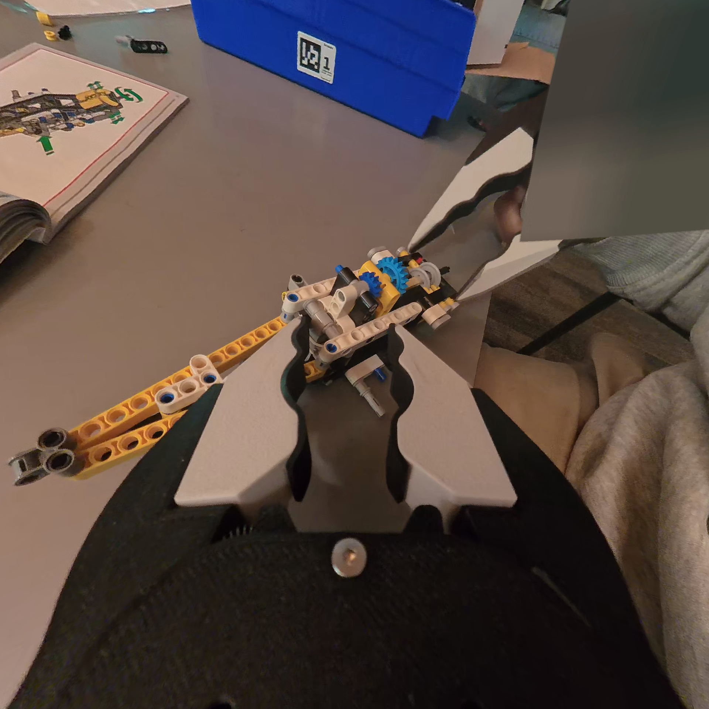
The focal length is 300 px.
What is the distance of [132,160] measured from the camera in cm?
22.3

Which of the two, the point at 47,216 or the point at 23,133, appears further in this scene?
the point at 23,133

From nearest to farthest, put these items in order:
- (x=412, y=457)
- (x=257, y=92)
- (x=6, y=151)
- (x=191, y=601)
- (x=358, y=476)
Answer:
(x=191, y=601) → (x=412, y=457) → (x=358, y=476) → (x=6, y=151) → (x=257, y=92)

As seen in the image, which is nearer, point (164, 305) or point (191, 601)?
point (191, 601)

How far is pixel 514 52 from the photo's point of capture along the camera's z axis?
1.139 feet

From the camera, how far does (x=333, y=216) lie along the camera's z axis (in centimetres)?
24.7

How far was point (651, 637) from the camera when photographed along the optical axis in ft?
0.43

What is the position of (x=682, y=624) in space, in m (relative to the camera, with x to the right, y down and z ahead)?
(0.136, 0.112, 0.123)

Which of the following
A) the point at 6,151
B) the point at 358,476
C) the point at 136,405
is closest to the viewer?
the point at 136,405

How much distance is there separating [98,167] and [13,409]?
0.17 metres

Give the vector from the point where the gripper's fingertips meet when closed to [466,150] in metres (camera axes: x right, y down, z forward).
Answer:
(0.134, -0.228, 0.202)

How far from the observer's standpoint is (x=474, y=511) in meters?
0.06

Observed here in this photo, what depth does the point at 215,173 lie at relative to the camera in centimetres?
23.7

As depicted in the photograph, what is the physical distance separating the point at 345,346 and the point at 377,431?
6.2cm

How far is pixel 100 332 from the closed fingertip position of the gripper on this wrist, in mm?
137

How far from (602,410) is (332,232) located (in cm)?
25.4

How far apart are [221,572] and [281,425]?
0.04 m

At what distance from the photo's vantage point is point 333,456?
16.0 centimetres

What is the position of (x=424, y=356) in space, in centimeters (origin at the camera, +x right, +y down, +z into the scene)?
(2.5, 0.1, 10.8)

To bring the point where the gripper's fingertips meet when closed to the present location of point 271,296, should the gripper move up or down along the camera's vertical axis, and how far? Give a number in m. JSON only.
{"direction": "up", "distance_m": 0.024}

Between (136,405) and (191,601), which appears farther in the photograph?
(136,405)

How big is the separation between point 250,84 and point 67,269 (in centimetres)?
27.4

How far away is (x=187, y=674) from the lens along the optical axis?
0.127 ft

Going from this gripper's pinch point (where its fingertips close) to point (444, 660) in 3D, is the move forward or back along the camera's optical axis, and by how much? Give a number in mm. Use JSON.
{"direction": "back", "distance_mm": 113}

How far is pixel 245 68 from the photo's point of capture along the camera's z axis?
0.32m

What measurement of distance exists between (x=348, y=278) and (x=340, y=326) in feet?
0.08

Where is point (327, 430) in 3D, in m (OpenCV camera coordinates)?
(-0.015, 0.042, 0.166)
